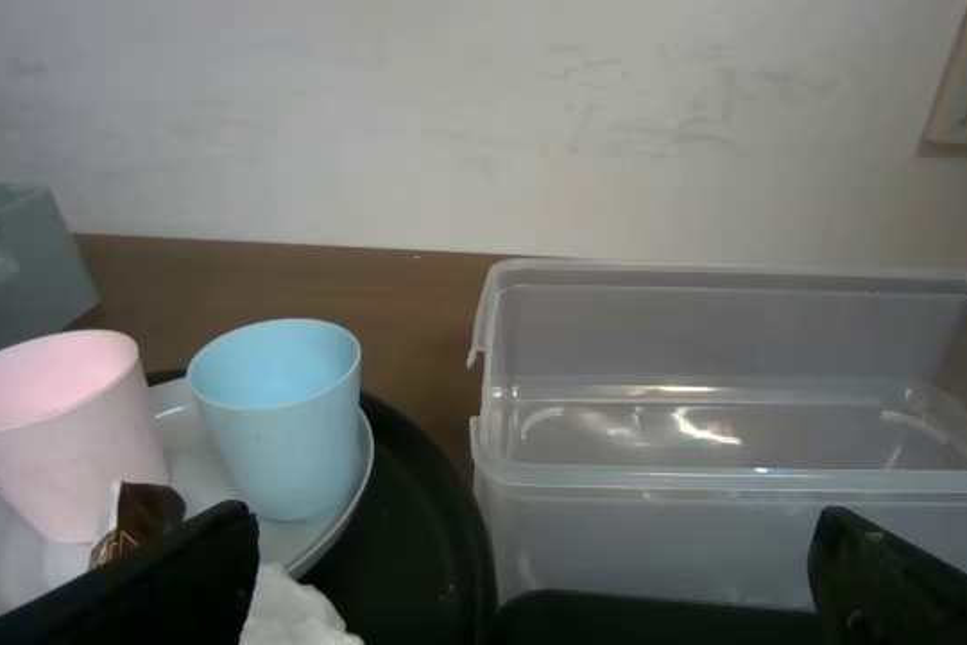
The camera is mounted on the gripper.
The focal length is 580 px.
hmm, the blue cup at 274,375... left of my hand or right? left
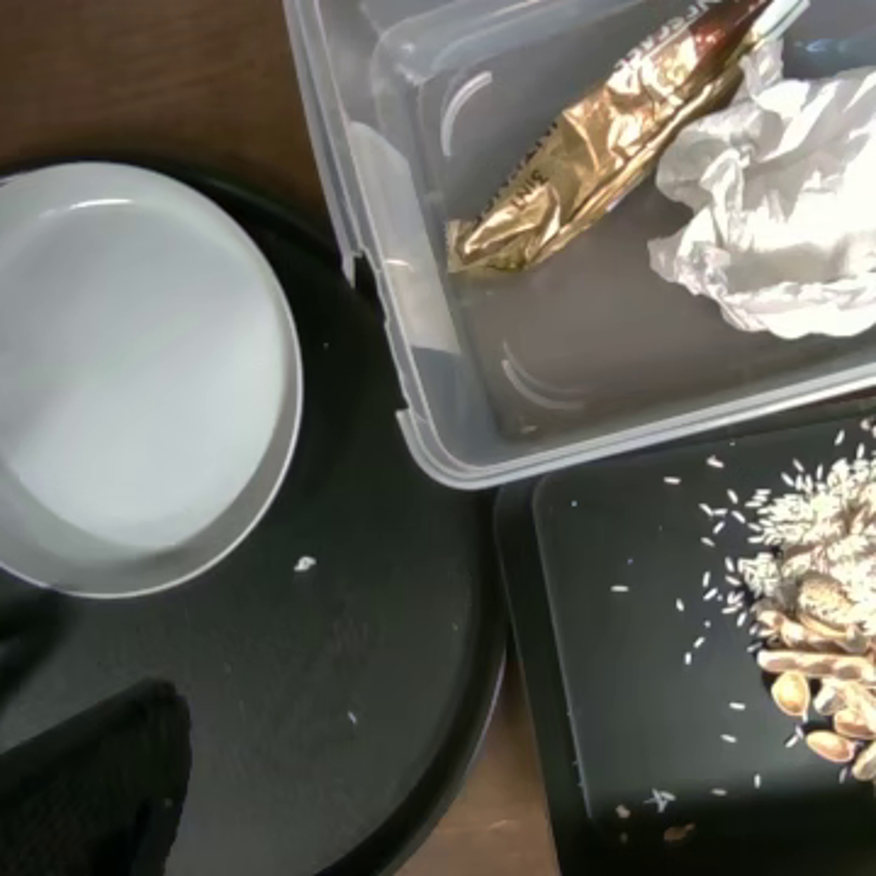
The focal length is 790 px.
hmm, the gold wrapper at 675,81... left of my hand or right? right
